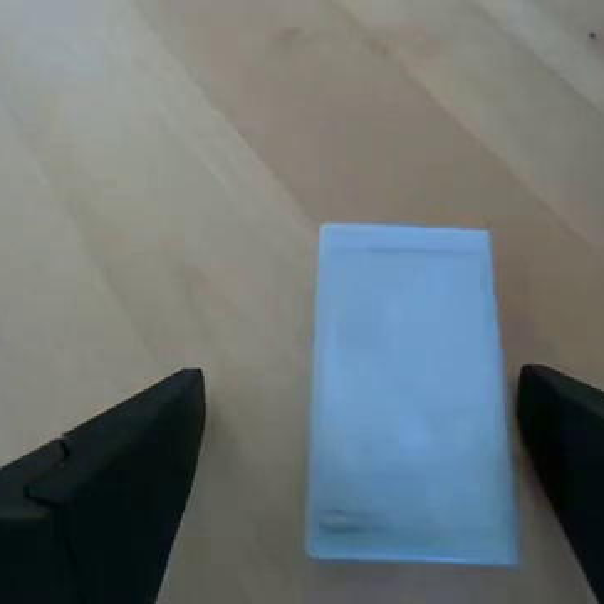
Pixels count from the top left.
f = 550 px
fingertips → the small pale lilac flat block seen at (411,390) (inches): 0.5
